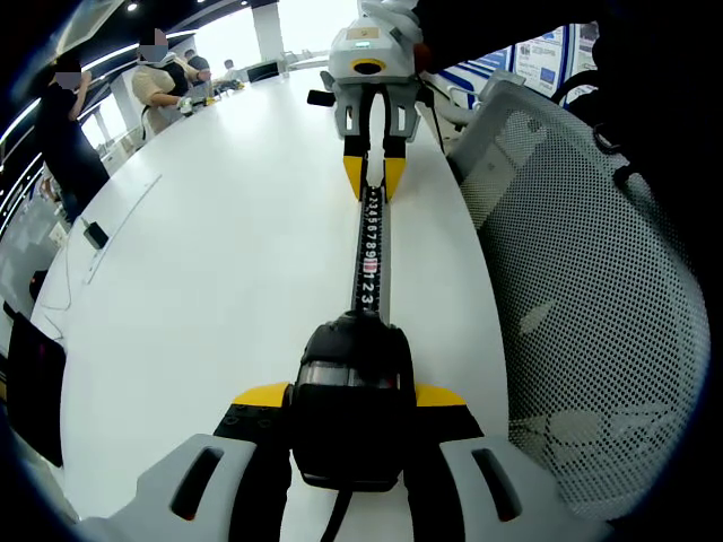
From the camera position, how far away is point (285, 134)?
0.384m

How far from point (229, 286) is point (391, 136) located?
0.211m

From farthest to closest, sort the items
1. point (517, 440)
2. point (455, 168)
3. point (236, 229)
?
point (455, 168)
point (236, 229)
point (517, 440)

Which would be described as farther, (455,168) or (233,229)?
(455,168)

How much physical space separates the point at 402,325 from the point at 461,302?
0.053 m

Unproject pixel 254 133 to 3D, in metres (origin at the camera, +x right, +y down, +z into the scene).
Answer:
(-0.218, -0.300, 0.411)

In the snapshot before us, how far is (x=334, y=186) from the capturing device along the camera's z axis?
0.269m

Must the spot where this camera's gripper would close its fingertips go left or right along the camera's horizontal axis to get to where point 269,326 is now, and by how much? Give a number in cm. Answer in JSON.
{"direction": "left", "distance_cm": 7.1}

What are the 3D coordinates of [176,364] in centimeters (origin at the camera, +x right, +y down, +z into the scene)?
(-15.5, 7.7, 15.1)

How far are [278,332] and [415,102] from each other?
244mm

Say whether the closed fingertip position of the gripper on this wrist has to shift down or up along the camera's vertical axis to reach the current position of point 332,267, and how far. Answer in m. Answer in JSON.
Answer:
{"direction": "up", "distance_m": 0.065}

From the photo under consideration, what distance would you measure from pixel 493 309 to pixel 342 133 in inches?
8.69

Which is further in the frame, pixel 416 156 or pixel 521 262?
pixel 416 156

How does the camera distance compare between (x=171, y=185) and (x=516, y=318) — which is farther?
(x=171, y=185)

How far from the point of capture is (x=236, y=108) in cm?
61.0

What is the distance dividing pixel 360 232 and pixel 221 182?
24.6cm

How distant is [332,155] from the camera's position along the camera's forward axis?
316 millimetres

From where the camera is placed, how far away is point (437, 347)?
0.159 meters

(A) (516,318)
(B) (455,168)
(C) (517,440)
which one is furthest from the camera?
(B) (455,168)

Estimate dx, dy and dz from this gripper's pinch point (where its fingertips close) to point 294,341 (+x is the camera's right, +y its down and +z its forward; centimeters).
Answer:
(-4.9, -1.0, 5.0)

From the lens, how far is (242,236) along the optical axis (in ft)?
0.755

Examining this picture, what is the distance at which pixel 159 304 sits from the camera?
18.5 cm

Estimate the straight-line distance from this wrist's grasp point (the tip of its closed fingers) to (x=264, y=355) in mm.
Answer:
84

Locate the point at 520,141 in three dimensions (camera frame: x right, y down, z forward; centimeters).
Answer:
(18.6, -15.2, 19.4)

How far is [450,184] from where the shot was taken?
26.7 centimetres

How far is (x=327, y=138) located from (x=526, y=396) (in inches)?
17.28

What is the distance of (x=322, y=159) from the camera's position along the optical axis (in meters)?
0.310
